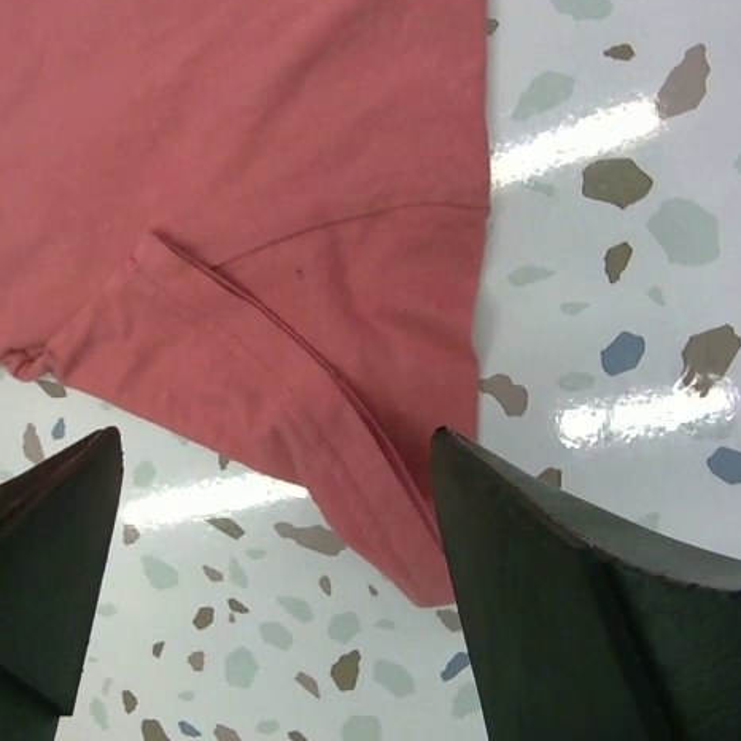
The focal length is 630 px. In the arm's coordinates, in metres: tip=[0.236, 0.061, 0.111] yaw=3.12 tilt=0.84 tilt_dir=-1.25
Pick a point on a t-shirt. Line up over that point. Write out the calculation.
T-shirt: at (194, 199)
Spot straight below the gripper: (367, 390)
Offset right in the picture ≈ -0.073 m
Offset up in the picture ≈ 0.076 m
Picture right, in the arm's axes = (cos(yaw), sin(yaw)) = (cos(3.12), sin(3.12)) = (-1.000, 0.022)
Picture up, in the arm's axes = (-sin(yaw), cos(yaw)) = (-0.022, -1.000)
Move = offset right × picture right + offset up × picture up = -0.073 × (-1.000, 0.022) + 0.076 × (-0.022, -1.000) = (0.071, -0.078) m
New position = tip + move = (0.236, 0.061) + (0.071, -0.078) = (0.307, -0.017) m
Length of the move = √(0.071² + (-0.078)²) = 0.105 m
Lined up already (within 0.02 m)? 0.105 ≥ 0.02, so no
